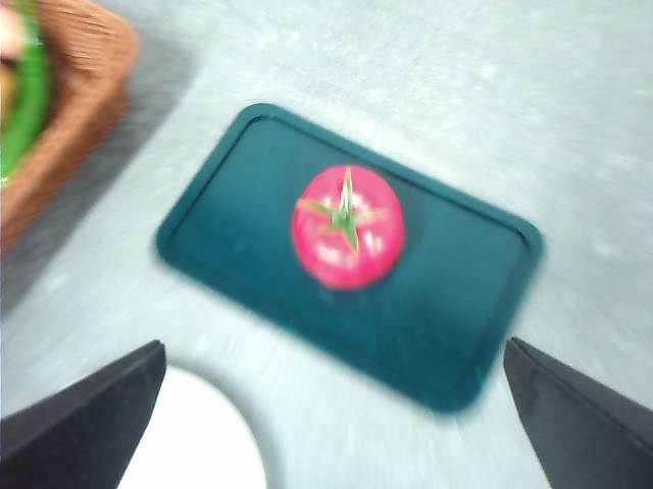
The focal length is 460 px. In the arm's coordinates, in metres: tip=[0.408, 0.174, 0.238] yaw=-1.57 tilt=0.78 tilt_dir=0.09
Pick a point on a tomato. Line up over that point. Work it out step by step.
Tomato: pixel (347, 226)
Where the gripper would land: (358, 405)
Error right in the picture ≈ -0.003 m
Error up in the picture ≈ 0.098 m
Picture right, in the arm's axes = (cos(yaw), sin(yaw)) = (cos(-1.57), sin(-1.57)) = (0.001, -1.000)
Picture up, in the arm's axes = (-sin(yaw), cos(yaw)) = (1.000, 0.001)
Move = error right · picture right + error up · picture up = -0.003 · (0.001, -1.000) + 0.098 · (1.000, 0.001) = (0.098, 0.003) m
Target = tip + move = (0.408, 0.174) + (0.098, 0.003) = (0.506, 0.177) m
Distance to move = √(0.098² + 0.003²) = 0.098 m
Lined up before the move (within 0.02 m)? 0.098 ≥ 0.02, so no
